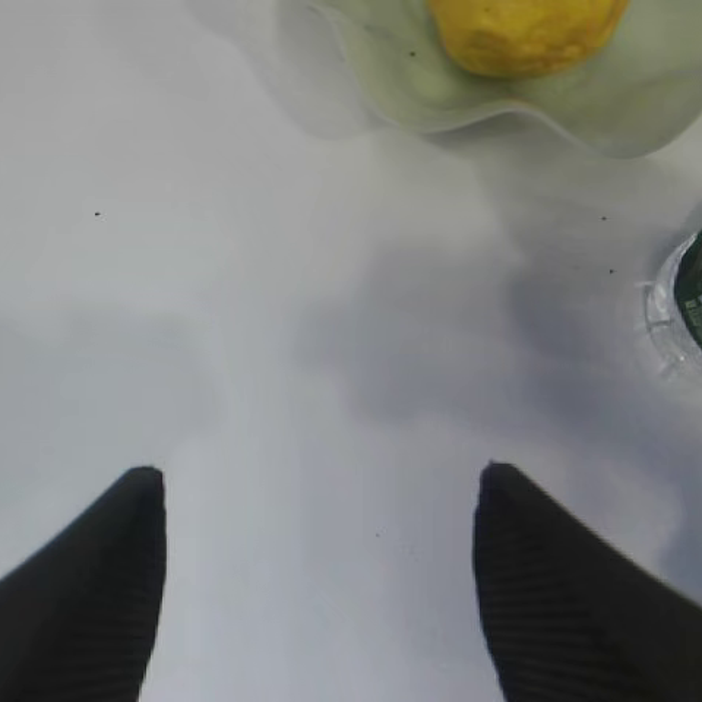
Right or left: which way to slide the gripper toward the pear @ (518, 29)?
right
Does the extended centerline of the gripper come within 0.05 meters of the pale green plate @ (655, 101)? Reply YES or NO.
NO
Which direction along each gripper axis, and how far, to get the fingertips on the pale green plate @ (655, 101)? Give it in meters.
The gripper should go 0.117 meters right, 0.056 meters up and 0.160 meters forward.
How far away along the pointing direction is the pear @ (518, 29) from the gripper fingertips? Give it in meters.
The pear @ (518, 29): 0.167 meters.
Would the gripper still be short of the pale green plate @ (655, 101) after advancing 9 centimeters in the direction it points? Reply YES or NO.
YES
